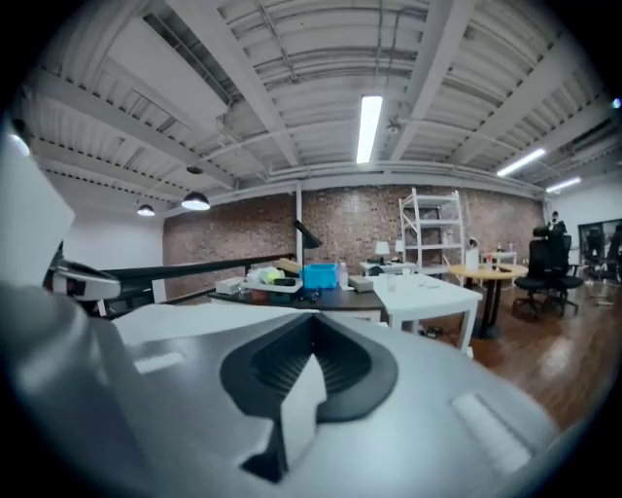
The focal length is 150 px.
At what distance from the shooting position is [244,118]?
1.637m

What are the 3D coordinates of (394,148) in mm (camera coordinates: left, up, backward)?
(-1371, 1585, -2043)

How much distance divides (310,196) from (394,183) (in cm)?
183.0

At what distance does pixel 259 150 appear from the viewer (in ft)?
8.023

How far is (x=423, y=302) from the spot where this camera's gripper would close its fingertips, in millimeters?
835

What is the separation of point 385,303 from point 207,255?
4536 millimetres

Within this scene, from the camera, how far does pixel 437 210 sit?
2.537m

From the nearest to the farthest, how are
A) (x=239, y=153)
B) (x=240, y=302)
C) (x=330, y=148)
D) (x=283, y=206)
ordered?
(x=240, y=302)
(x=239, y=153)
(x=330, y=148)
(x=283, y=206)

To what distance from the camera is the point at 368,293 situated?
0.920m

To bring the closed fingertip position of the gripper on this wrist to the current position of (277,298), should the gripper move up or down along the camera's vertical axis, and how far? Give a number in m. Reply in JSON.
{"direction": "down", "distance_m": 0.287}

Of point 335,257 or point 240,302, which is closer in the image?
point 240,302

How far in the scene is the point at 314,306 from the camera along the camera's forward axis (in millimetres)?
770

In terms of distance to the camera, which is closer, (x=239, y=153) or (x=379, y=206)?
(x=239, y=153)

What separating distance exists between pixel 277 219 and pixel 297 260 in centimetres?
106.0

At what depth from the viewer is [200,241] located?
12.376ft

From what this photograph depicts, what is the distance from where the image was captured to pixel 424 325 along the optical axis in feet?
4.789

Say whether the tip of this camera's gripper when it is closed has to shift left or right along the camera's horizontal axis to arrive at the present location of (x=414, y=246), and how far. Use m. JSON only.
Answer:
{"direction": "right", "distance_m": 1.751}

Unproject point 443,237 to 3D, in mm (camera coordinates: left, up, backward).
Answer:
(-2259, 74, -2038)

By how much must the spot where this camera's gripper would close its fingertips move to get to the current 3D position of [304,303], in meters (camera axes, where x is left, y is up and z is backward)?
(0.041, -0.306, -0.704)

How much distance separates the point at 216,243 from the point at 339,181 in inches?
140.73

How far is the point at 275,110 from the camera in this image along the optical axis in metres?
1.563

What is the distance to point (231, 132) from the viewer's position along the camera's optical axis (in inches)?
69.74

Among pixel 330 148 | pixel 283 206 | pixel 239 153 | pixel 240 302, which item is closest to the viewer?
pixel 240 302

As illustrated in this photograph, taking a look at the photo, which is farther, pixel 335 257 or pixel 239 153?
pixel 335 257

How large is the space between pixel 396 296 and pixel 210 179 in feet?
15.202

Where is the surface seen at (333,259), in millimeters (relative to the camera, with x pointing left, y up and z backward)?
(-426, -348, -2949)

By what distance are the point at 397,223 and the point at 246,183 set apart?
3821 millimetres
